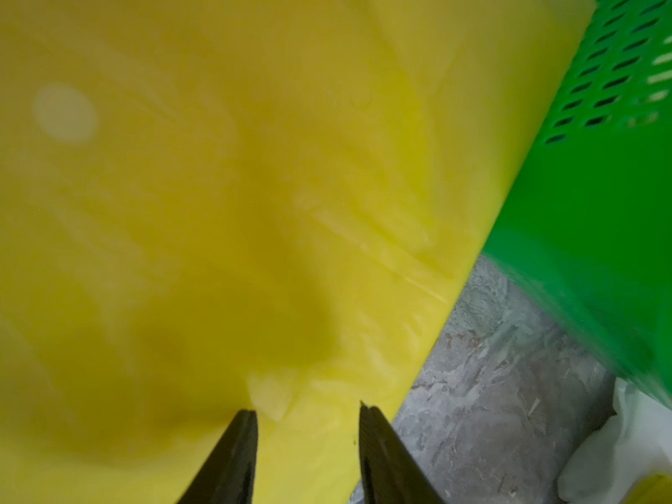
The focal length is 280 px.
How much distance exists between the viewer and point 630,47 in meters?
0.12

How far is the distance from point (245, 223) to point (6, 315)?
0.225 feet

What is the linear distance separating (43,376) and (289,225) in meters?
0.08

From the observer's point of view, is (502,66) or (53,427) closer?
(53,427)

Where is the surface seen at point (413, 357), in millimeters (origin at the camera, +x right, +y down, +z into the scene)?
(32, 43, 125)

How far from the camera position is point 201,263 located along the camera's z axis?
88 millimetres

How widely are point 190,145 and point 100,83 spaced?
0.082 ft

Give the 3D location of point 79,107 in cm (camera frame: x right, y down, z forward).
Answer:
(-6.8, -3.6, 6.8)

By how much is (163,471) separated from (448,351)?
0.541 feet

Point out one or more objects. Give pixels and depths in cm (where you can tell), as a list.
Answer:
- white folded raincoat (631, 445): 30.8 cm
- yellow folded raincoat (173, 174): 8.1 cm
- green basket (610, 219)

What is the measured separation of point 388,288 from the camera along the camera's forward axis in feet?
0.37

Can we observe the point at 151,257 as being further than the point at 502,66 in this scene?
No

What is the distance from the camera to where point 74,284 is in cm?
7.4

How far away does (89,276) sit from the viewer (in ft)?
0.25

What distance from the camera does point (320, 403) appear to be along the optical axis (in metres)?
0.11

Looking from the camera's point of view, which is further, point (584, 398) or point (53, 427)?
point (584, 398)

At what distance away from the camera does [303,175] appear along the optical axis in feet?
0.31

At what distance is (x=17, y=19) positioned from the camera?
6.0 cm
